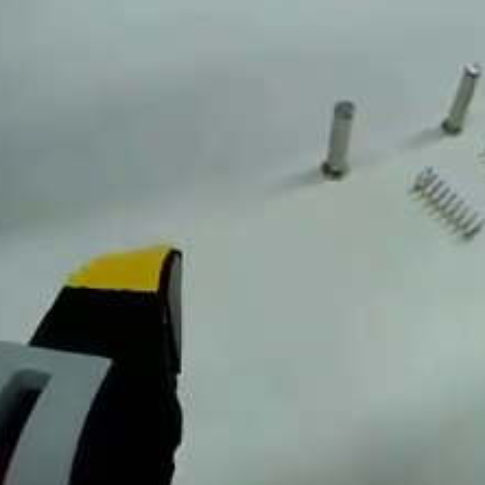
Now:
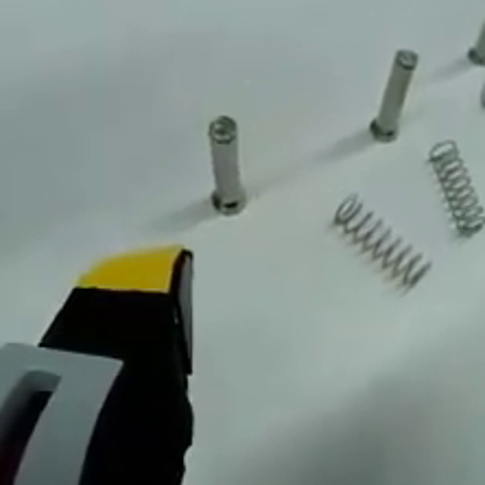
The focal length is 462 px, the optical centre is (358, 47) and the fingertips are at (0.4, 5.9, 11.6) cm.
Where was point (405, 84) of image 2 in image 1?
[471, 90]
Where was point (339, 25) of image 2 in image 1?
[416, 46]
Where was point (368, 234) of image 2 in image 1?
[439, 197]
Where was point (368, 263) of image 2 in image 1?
[437, 220]
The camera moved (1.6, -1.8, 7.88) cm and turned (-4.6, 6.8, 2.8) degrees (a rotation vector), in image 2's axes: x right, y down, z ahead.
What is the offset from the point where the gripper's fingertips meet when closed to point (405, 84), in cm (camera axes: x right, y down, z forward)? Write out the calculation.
Same point in image 1: (471, 90)
Lens distortion: small
Corrected for the turn = (471, 90) rotated by (4.6, -6.8, -2.8) degrees = (415, 48)
Parallax in y = 48 - 84 = -36 px
Pixels from centre = 48 - 47 = 1 px
Depth = (focal length * move down - pixels from centre * move ahead) / parallax = (462 * (-1.8) - 1 * 7.88) / (-36) = (-831.6 - 7.88) / (-36) = -839.48 / (-36) = 23.3 cm
Right of the camera = (x - centre x) * depth / focal length = (405 - 358) * 23.3 / 462 = 2.4 cm
Down from the camera = (y - centre y) * depth / focal length = (84 - 47) * 23.3 / 462 = 1.9 cm
Offset = (right, down, depth) - fingertips = (2.4, 1.9, 23.3) - (0.4, 5.9, 11.6) = (2.0, -4.0, 11.7) cm
Is that point where the fingertips would close? no
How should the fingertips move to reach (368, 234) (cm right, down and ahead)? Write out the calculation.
Same point in image 1: (439, 197)
Lens distortion: large, but it mostly cancels out here
Corrected for the turn = (439, 197) rotated by (4.6, -6.8, -2.8) degrees = (388, 152)
Parallax in y = 152 - 234 = -82 px
Pixels from centre = 152 - 47 = 105 px
Depth = (focal length * move down - pixels from centre * move ahead) / parallax = (462 * (-1.8) - 105 * 7.88) / (-82) = (-831.6 - 827.4) / (-82) = -1659 / (-82) = 20.2 cm
Right of the camera: about 0.5 cm
Down from the camera: about 8.7 cm
Offset = (right, down, depth) - fingertips = (0.5, 8.7, 20.2) - (0.4, 5.9, 11.6) = (0.1, 2.8, 8.6) cm
Is that point where the fingertips would close? no
